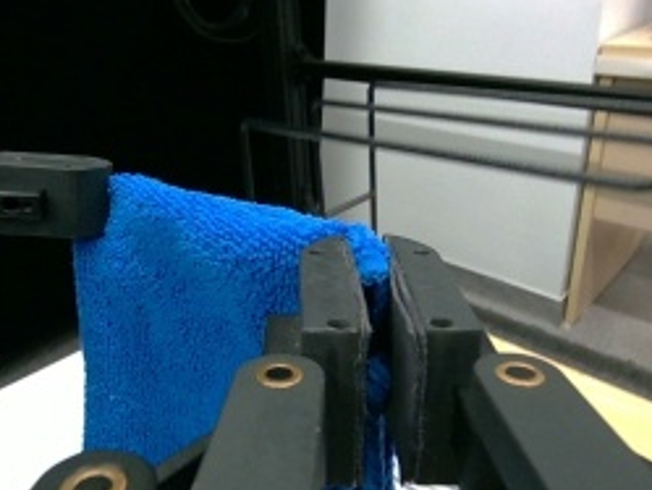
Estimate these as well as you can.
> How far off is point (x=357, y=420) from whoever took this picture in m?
0.078 metres
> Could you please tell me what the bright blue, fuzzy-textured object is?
A towel or cleaning cloth
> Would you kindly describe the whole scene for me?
Black gripper fingers in the foreground hold a corner of a blue, textured cloth, while another dark gripper-like part holds it at the left. Behind them are black metal bars, a pale panel and some light wooden furniture. The upper left of the background is very dark, and parts of a white surface and a light wooden one show lower down.
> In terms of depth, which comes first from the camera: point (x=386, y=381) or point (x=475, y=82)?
Point (x=386, y=381)
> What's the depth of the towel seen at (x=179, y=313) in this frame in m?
0.161 metres
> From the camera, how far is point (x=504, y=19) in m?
1.366 metres
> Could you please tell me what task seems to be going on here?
Handling or folding a cloth
